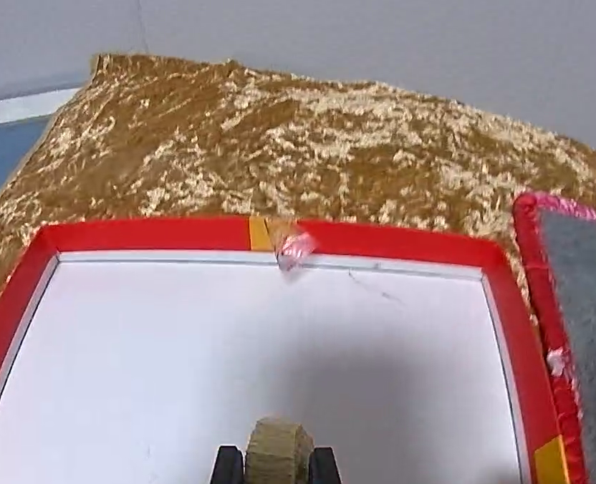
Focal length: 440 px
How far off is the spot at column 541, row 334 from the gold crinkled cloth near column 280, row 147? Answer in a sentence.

The vector from the gold crinkled cloth near column 280, row 147 to the spot at column 541, row 334 has a length of 8.0 inches.

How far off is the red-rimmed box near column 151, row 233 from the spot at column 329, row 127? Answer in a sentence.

The vector from the spot at column 329, row 127 to the red-rimmed box near column 151, row 233 has a length of 6.3 inches.

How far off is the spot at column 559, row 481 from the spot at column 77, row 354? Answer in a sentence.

The vector from the spot at column 77, row 354 to the spot at column 559, row 481 has a length of 8.8 inches.

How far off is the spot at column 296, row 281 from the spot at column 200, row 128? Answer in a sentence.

The vector from the spot at column 200, row 128 to the spot at column 296, row 281 has a length of 6.3 inches.

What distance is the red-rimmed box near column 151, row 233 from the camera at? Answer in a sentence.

The red-rimmed box near column 151, row 233 sits 9.1 inches from the camera.

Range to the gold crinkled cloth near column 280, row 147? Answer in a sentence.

From the lens, the gold crinkled cloth near column 280, row 147 is about 12.0 inches away.

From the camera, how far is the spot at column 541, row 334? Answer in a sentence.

The spot at column 541, row 334 is at a depth of 7.9 inches.

